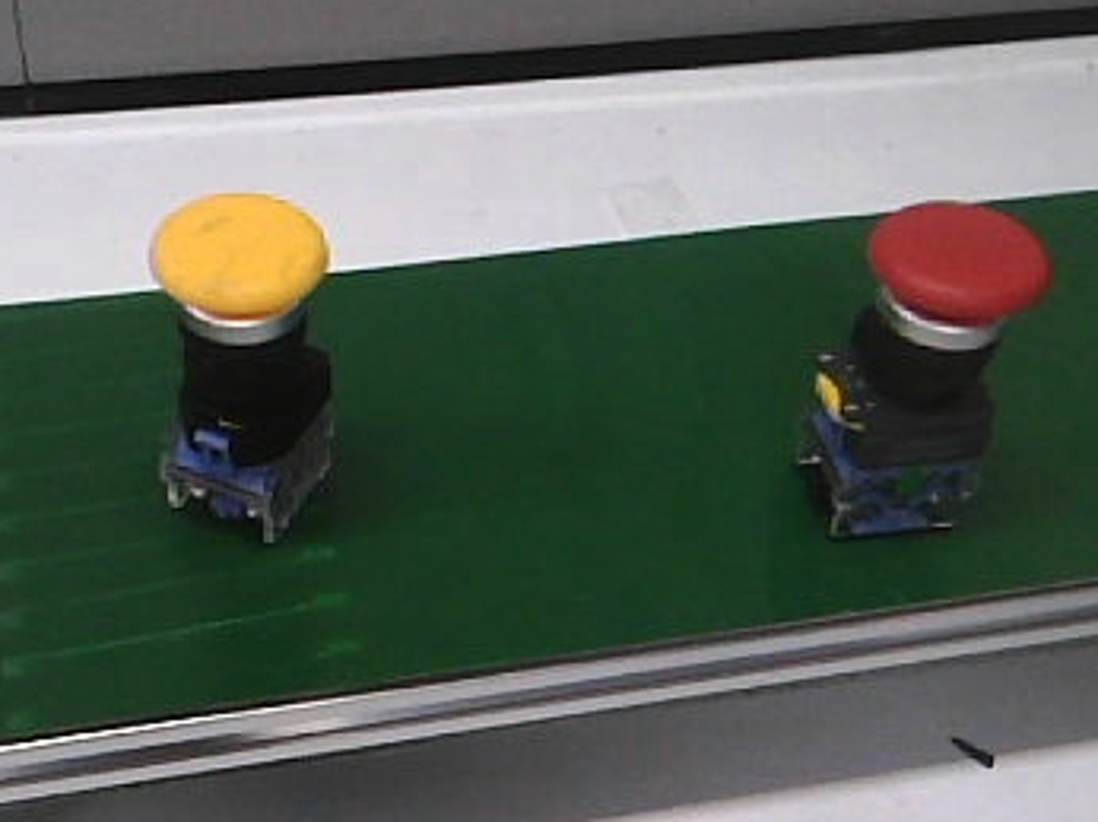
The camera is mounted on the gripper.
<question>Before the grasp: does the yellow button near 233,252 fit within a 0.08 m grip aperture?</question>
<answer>yes</answer>
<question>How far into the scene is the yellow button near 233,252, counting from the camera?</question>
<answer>The camera is 0.331 m from the yellow button near 233,252.</answer>
